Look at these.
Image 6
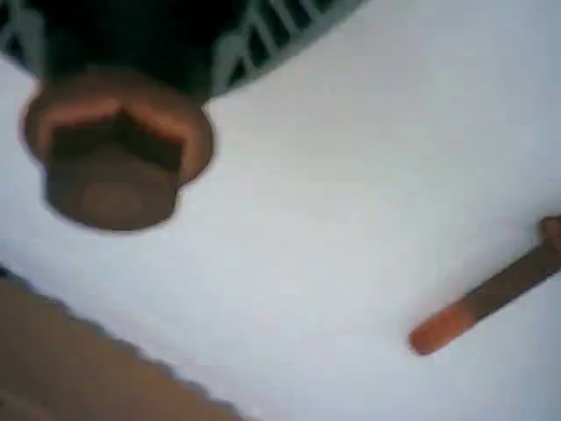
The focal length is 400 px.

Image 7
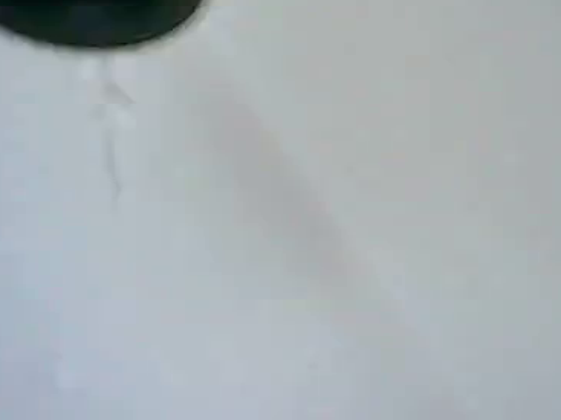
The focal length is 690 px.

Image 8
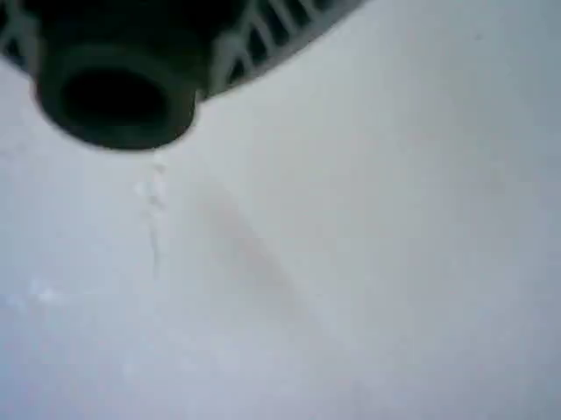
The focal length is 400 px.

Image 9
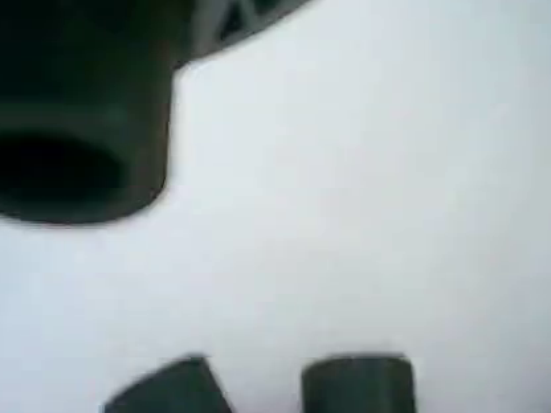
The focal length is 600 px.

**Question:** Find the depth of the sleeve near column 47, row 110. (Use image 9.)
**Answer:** 53 mm.

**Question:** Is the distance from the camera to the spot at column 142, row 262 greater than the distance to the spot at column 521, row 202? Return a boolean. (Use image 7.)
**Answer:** True

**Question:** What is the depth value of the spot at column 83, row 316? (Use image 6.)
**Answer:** 242 mm.

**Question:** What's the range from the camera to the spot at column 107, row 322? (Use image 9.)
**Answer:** 252 mm.

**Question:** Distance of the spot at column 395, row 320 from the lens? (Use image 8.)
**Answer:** 213 mm.

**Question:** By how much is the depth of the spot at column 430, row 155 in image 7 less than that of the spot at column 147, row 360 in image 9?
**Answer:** 49 mm.

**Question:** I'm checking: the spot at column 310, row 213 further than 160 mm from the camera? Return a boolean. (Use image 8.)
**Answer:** True

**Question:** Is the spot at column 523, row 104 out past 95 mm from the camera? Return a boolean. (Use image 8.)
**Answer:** True

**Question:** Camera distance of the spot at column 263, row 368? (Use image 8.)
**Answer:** 234 mm.

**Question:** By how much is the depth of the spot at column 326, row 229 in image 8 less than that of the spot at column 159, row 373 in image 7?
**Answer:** 47 mm.

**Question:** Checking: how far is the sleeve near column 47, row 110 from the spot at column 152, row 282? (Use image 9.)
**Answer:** 203 mm.

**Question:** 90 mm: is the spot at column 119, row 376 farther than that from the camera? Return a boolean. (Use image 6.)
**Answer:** True

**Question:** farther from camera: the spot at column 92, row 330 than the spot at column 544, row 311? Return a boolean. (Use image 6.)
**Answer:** False

